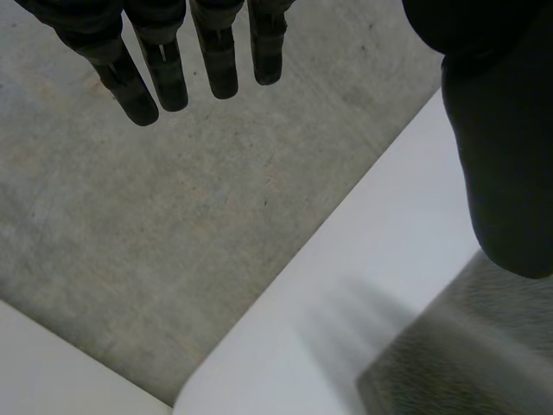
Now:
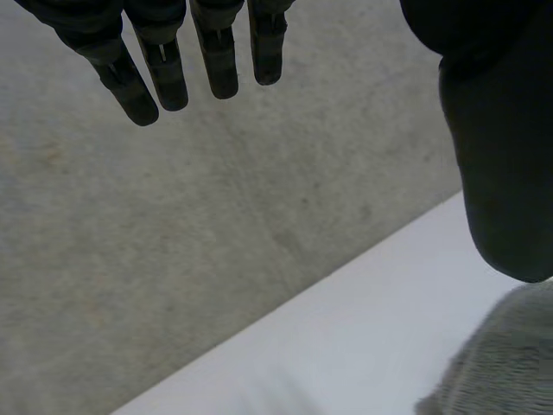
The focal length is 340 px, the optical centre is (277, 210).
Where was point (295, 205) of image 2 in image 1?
[354, 56]
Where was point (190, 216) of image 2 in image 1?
[252, 104]
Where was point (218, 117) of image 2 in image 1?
out of view
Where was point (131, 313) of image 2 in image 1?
[232, 217]
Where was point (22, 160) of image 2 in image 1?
[70, 99]
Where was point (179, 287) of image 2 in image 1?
[267, 179]
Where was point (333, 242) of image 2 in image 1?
[405, 85]
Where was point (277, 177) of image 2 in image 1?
[327, 31]
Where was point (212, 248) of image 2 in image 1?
[285, 130]
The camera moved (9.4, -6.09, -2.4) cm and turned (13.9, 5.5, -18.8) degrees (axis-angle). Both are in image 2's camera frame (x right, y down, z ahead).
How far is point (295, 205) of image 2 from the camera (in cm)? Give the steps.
Same point in image 1: (354, 56)
Lens distortion: small
With the camera's turn undone = (354, 56) rotated by (-13.9, -5.5, 18.8) degrees = (346, 172)
Parallax in x = 346 - 295 = 51 px
Pixels from centre = 346 - 277 = 69 px
Depth = (focal length * move right - pixels from centre * move ahead) / parallax = (340 * 9.4 - 69 * (-2.4)) / 51 = (3196 - (-165.6)) / 51 = 3361.6 / 51 = 65.9 cm
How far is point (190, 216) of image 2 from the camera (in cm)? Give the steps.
Same point in image 1: (252, 104)
Lens distortion: small
With the camera's turn undone = (252, 104) rotated by (-13.9, -5.5, 18.8) degrees = (242, 180)
Parallax in x = 242 - 190 = 52 px
Pixels from centre = 242 - 277 = -35 px
Depth = (focal length * move right - pixels from centre * move ahead) / parallax = (340 * 9.4 - (-35) * (-2.4)) / 52 = (3196 - 84) / 52 = 3112 / 52 = 59.8 cm
